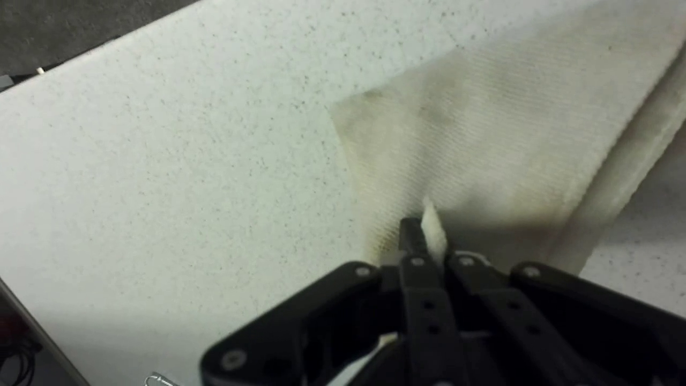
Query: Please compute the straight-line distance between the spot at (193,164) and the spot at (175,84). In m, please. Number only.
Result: 0.060
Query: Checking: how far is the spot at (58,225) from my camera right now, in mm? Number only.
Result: 410
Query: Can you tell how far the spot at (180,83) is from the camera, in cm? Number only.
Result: 26.1
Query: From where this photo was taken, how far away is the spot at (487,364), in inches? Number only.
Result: 3.4
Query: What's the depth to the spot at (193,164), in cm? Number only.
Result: 29.4
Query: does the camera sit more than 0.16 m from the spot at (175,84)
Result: Yes.
